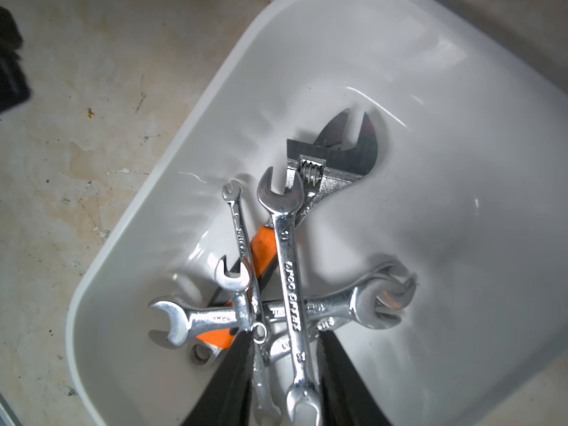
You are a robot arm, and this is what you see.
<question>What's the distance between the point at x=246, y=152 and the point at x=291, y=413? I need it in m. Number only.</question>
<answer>0.152</answer>
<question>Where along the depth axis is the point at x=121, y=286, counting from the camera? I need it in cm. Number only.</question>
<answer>14.2</answer>
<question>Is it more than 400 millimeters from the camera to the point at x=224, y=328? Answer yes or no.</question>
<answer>no</answer>
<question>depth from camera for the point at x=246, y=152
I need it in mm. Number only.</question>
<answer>158</answer>
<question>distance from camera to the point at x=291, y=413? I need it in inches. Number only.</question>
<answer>5.6</answer>
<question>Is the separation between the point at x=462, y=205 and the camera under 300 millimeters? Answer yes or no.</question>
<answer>yes</answer>
